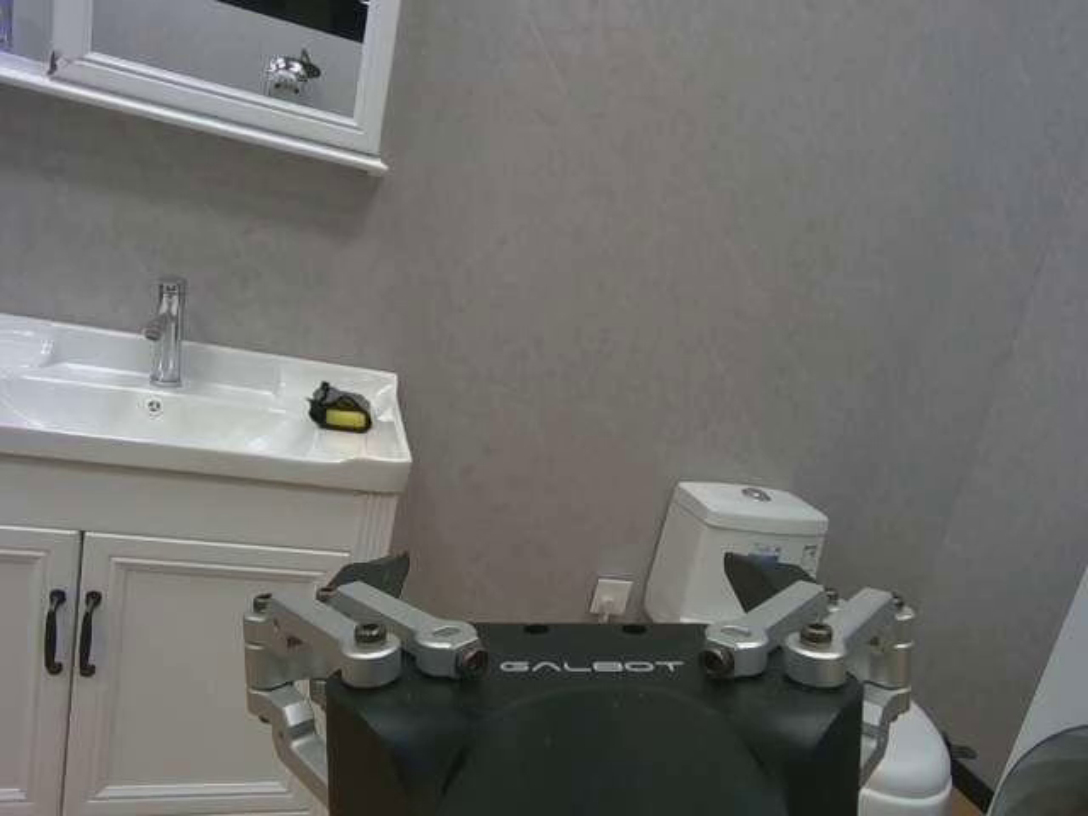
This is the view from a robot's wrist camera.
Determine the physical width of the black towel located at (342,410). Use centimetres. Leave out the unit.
7.3

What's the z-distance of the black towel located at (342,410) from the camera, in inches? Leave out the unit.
43.8

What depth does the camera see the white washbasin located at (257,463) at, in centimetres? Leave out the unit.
83.7

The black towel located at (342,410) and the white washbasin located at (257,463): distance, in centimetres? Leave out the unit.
28.4

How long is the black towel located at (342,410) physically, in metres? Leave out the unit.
0.116

